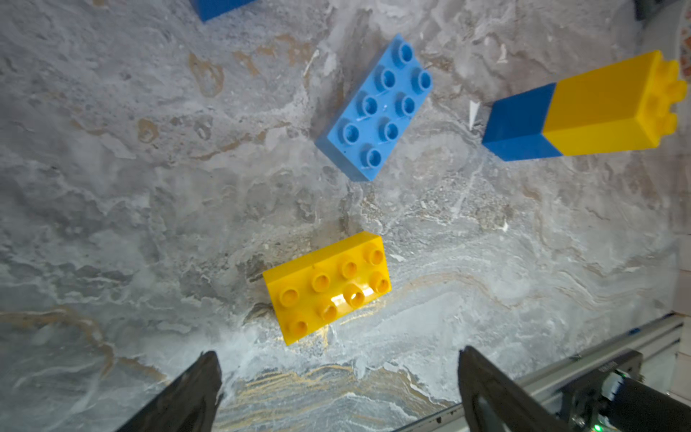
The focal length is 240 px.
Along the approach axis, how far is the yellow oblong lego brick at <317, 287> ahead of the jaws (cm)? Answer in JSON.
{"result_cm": 2.8}
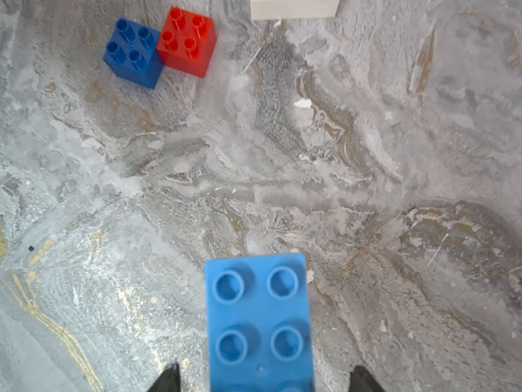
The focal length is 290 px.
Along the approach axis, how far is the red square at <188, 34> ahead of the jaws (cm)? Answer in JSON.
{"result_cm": 17.5}
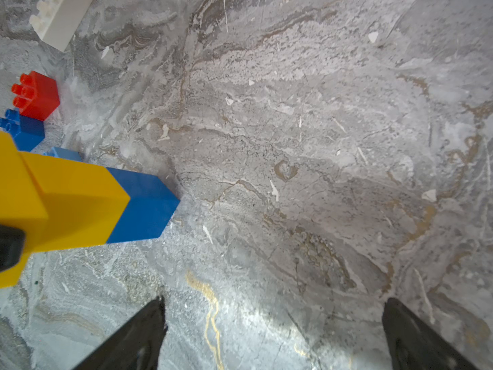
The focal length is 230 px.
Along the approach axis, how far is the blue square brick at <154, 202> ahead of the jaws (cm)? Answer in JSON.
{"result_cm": 6.5}
